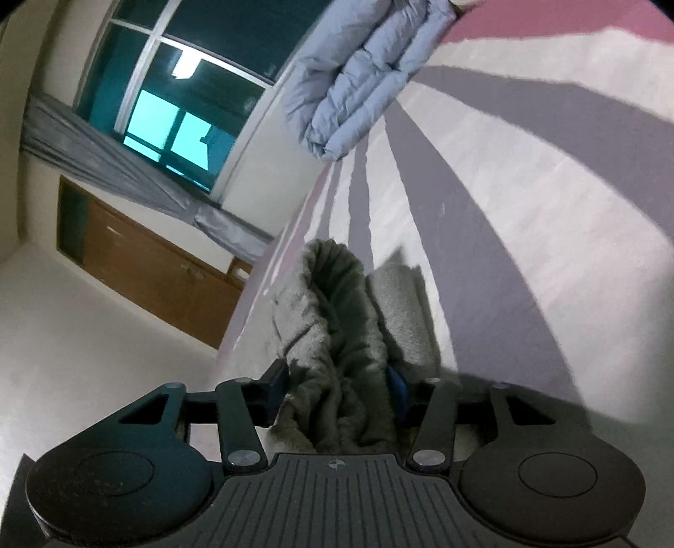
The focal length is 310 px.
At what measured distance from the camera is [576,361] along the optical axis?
0.07 metres

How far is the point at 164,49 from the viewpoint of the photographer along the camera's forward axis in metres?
1.22

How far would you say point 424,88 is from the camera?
390 mm

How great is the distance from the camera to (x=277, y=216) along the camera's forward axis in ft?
5.92

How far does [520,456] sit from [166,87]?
6.937 feet

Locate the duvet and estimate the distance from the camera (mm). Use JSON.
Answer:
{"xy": [358, 84], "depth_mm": 611}

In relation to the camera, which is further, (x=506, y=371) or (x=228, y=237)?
(x=228, y=237)

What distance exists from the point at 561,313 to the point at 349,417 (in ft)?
0.28

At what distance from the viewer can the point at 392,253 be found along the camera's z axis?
0.23 meters

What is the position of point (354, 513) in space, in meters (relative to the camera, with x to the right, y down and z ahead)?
(0.003, 0.037, 0.042)

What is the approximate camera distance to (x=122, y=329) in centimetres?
215.2

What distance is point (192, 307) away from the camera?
2241 mm

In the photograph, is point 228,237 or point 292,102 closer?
point 292,102

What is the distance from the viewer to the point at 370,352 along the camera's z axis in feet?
0.41

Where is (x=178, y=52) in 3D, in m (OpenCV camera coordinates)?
(-0.925, -1.386, 1.239)

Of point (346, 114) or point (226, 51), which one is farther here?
point (226, 51)

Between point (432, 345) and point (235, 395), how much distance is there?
0.09 meters

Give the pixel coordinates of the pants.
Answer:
(337, 337)

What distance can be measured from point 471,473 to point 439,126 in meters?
0.31
